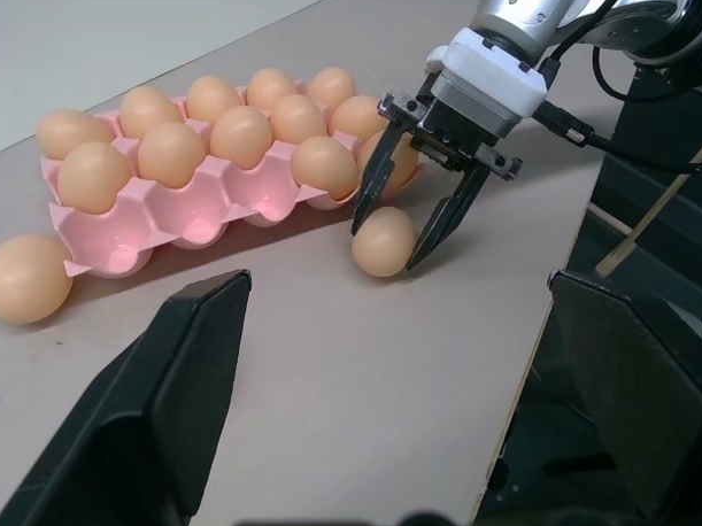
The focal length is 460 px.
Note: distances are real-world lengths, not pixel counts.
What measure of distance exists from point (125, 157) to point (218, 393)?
0.235 meters

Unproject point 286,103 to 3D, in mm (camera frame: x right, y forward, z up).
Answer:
(-44, 306, 108)

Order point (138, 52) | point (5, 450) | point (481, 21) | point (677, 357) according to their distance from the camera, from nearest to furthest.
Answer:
point (677, 357) < point (5, 450) < point (481, 21) < point (138, 52)

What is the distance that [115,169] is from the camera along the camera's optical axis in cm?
26.0

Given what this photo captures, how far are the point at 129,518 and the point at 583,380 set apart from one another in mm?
83

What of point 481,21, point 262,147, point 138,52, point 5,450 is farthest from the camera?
point 138,52

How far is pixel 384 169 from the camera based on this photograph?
0.267 metres

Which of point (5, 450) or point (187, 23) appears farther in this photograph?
point (187, 23)

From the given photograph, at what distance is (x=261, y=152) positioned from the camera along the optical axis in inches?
11.48

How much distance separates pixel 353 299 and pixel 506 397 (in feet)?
0.326

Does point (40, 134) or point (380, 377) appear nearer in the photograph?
point (380, 377)

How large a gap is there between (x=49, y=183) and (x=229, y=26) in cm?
31.6

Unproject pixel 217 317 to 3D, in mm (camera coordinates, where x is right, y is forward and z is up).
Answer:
(-24, 83, -10)

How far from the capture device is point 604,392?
0.080 m

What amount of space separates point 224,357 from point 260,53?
44.6 centimetres

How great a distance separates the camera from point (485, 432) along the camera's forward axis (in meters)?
0.222

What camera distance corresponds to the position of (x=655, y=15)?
0.872 feet

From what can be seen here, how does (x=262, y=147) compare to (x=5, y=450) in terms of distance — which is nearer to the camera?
(x=5, y=450)

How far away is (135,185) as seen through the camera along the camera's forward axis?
259 mm

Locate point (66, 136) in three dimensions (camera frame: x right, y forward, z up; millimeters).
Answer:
(-174, 274, 78)

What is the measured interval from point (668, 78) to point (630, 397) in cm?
34.9

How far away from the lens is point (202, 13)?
50.9cm

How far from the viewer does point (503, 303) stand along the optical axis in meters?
0.276
